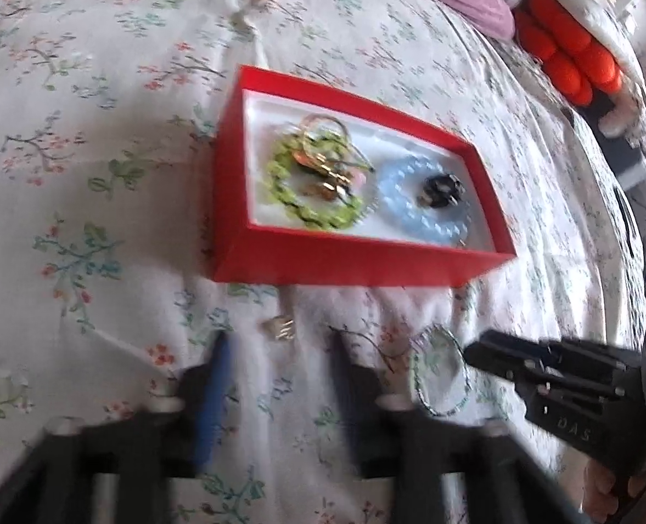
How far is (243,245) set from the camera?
125 millimetres

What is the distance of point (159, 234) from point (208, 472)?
0.368ft

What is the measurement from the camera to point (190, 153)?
6.56 inches

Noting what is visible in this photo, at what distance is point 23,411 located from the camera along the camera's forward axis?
0.090 m

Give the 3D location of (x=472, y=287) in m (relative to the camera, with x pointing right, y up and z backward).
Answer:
(0.117, -0.020, -0.243)

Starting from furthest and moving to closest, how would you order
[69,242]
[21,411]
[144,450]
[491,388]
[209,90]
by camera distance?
[491,388]
[209,90]
[69,242]
[21,411]
[144,450]

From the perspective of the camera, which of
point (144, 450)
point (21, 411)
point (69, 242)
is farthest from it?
point (69, 242)

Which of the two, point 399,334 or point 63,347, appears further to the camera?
point 399,334

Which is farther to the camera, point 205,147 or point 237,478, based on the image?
point 205,147

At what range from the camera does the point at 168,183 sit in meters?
0.155

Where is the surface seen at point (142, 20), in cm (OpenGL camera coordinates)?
(-13.3, 19.1, -18.5)

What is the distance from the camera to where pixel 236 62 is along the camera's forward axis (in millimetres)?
206

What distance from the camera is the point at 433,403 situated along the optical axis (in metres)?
0.196

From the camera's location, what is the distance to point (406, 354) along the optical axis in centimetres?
19.6

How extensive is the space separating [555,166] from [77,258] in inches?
24.58

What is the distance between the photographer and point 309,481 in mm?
142

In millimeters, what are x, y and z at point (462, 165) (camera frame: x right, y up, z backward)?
(106, 71, -232)

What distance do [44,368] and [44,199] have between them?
0.082 metres

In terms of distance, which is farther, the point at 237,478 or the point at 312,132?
the point at 312,132

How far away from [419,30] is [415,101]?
0.457 ft

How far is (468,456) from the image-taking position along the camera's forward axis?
7.9 centimetres

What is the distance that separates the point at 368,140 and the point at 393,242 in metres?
0.079

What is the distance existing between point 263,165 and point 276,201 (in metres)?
0.019
